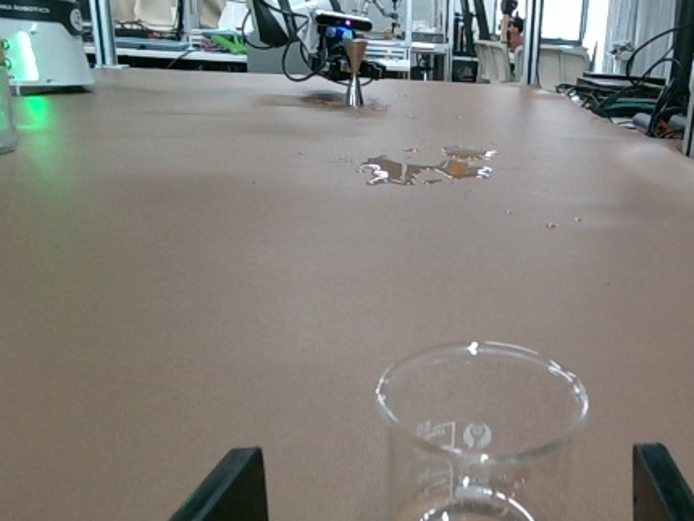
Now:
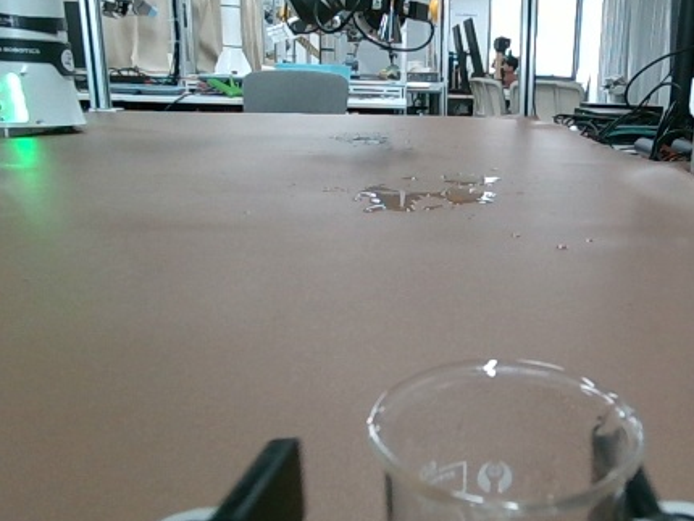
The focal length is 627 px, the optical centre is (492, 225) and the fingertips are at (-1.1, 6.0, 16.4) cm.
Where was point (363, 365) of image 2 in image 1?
[364, 334]
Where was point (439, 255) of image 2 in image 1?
[436, 231]
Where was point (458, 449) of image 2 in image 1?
[448, 412]
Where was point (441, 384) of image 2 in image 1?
[434, 361]
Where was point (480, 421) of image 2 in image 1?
[466, 392]
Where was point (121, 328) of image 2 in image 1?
[143, 293]
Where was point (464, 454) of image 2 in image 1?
[452, 416]
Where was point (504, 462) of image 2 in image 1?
[485, 424]
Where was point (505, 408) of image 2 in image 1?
[487, 382]
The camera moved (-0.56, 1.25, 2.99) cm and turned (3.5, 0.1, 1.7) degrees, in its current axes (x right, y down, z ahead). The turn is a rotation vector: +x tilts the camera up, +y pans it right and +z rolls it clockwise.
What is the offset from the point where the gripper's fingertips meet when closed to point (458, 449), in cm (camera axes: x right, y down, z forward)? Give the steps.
Same point in image 1: (448, 412)
Lens distortion: small
Without the rotation = (448, 412) rotated by (-3.5, -0.1, -1.7) degrees = (452, 456)
Disparity in y = 456 - 449 = 7 px, too small to triangulate
Depth by eye: about 16.8 cm
Right of the camera = (x - centre x) * depth / focal length = (458 - 492) * 16.8 / 627 = -0.9 cm
Down from the camera = (y - centre y) * depth / focal length = (449 - 225) * 16.8 / 627 = 6.0 cm
Offset = (right, down, depth) - fingertips = (-0.9, 6.0, 16.8) - (-1.1, 6.0, 16.4) = (0.2, 0.0, 0.4) cm
Between the fingers? yes
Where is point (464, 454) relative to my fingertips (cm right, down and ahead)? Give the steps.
Same point in image 1: (452, 416)
Lens distortion: small
Without the rotation = (452, 416) rotated by (-3.5, -0.1, -1.7) degrees = (456, 460)
Disparity in x = 456 - 464 = -8 px, too small to triangulate
Depth by eye: about 16.8 cm
Right of the camera = (x - centre x) * depth / focal length = (464 - 492) * 16.8 / 627 = -0.8 cm
Down from the camera = (y - centre y) * depth / focal length = (454 - 225) * 16.8 / 627 = 6.1 cm
Offset = (right, down, depth) - fingertips = (-0.8, 6.1, 16.8) - (-1.1, 6.0, 16.4) = (0.3, 0.1, 0.4) cm
Between the fingers? yes
